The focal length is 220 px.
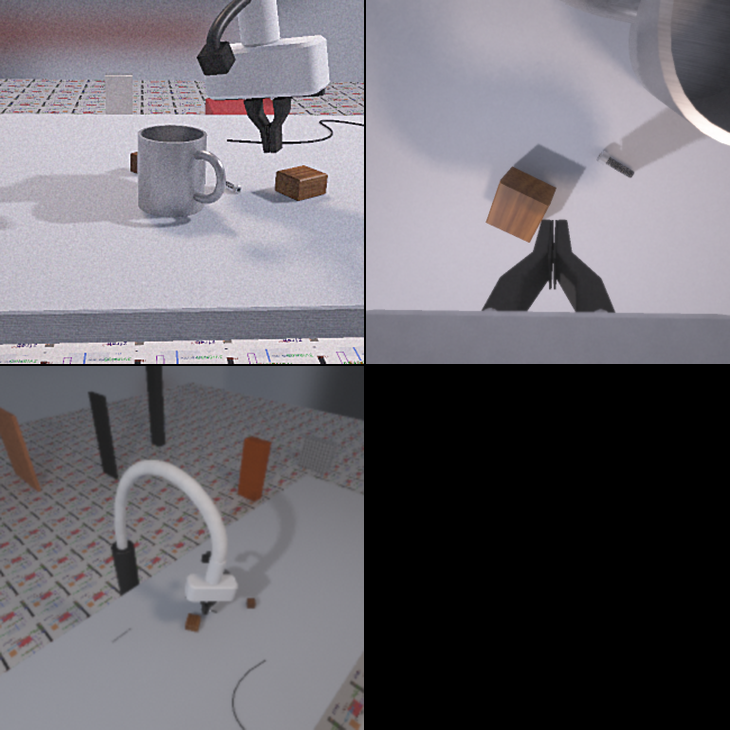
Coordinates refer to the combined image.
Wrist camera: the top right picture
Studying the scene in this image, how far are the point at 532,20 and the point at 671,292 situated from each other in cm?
25.2

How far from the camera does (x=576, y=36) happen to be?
126 millimetres

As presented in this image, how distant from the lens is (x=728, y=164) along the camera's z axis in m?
0.139

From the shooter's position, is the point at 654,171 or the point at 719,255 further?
the point at 719,255

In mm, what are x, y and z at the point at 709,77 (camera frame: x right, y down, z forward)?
(90, -58, 116)

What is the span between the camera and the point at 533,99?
0.489 feet

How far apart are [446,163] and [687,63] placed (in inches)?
7.36

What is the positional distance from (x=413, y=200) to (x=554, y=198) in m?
0.142

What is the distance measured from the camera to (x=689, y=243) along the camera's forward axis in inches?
6.90

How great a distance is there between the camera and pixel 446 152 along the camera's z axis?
0.187 meters

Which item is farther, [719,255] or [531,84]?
[719,255]

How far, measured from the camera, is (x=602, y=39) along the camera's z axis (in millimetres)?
123

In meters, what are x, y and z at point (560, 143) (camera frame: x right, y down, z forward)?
(0.010, -0.028, 0.159)

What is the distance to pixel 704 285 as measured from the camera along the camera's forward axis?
0.193m

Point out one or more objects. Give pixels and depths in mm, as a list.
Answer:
- bolt [614, 164]: 150 mm
- block [519, 204]: 162 mm
- mug [720, 64]: 113 mm

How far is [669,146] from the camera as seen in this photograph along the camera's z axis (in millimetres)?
142

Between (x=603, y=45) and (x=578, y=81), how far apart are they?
0.024 metres
